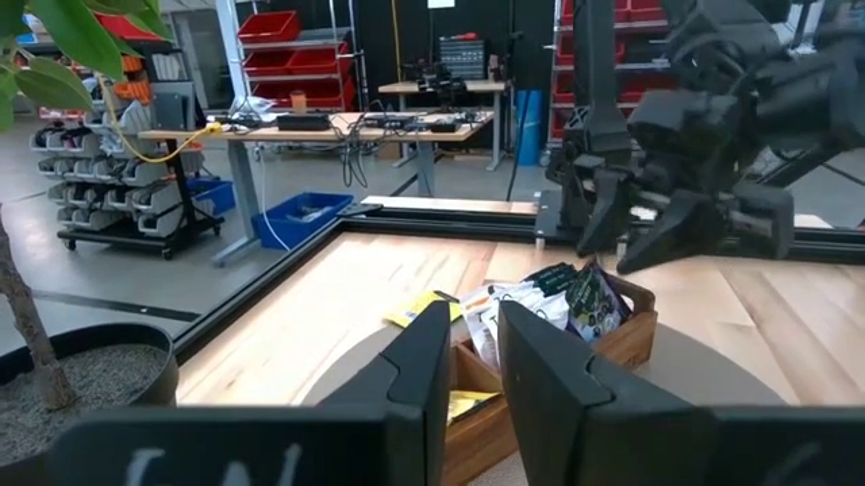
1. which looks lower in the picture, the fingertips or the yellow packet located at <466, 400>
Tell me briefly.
In the picture, the yellow packet located at <466, 400> appears lower than the fingertips.
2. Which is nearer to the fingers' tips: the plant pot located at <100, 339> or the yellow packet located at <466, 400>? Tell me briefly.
I'd say the yellow packet.
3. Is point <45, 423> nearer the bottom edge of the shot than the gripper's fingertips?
Yes.
